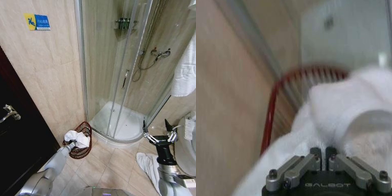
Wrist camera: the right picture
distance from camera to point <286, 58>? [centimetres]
50.7
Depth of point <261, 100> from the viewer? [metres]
0.474
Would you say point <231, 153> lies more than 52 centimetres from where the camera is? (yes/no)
no
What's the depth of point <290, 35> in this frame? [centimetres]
47.3
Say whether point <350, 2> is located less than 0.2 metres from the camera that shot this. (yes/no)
no
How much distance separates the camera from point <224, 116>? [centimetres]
34.2
